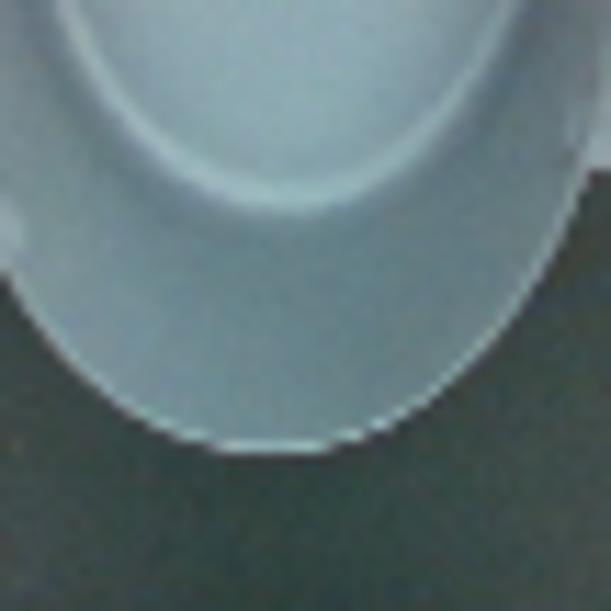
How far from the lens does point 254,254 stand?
0.989 ft

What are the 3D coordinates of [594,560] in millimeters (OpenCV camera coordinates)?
(74, 49, 355)

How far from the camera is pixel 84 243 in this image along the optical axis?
0.894 feet

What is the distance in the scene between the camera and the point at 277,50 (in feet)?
0.992

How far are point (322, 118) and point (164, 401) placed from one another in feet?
0.230

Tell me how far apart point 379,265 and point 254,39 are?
0.151 ft

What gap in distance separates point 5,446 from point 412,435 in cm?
10.0

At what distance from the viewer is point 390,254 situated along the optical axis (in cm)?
29.6

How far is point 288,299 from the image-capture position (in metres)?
0.293

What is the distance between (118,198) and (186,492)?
2.92 inches

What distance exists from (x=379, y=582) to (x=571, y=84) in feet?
0.417

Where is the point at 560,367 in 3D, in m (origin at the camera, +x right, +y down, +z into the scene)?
(0.062, 0.011, 0.337)

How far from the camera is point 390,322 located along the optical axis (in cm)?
28.4

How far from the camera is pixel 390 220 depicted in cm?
30.3

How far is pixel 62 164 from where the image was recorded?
27.6 cm

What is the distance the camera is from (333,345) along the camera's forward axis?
0.284 m

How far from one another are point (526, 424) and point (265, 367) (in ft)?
0.292

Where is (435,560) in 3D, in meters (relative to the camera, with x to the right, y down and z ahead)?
(0.033, 0.049, 0.353)
